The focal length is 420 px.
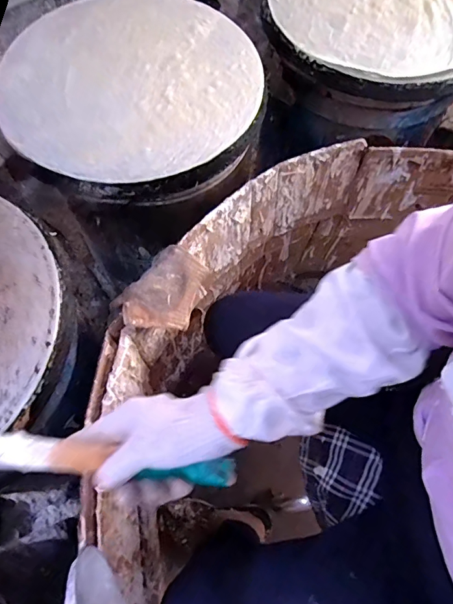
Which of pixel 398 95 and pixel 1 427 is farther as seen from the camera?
pixel 398 95

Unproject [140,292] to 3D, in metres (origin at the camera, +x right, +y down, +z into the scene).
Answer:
(-0.115, -0.012, 0.554)

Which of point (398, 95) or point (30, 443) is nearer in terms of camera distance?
point (30, 443)

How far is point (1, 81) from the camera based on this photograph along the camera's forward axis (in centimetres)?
59.0

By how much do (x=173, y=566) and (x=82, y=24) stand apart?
3.528 feet

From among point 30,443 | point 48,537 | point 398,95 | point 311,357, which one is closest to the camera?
point 311,357

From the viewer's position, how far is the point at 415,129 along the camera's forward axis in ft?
2.458

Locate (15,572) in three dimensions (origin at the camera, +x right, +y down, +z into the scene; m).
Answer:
(-0.265, 0.340, 0.526)

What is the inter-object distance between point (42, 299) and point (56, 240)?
0.311 ft

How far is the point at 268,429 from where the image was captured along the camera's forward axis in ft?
1.195

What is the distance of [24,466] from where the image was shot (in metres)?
0.392

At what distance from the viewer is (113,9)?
644mm

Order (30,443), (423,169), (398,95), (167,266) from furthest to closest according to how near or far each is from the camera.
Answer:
(423,169), (398,95), (167,266), (30,443)

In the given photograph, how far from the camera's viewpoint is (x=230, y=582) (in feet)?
1.655

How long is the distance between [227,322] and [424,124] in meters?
0.493

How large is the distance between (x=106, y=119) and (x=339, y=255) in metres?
0.664

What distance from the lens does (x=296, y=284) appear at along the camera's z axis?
118.4cm

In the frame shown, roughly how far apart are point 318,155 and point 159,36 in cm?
29.9

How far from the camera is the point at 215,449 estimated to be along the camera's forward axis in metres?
0.367

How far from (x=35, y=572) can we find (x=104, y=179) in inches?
20.70

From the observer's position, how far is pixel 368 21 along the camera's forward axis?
0.638 meters

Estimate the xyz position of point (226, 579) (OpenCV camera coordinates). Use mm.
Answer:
(-1, 334, 511)

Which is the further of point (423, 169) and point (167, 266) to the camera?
point (423, 169)
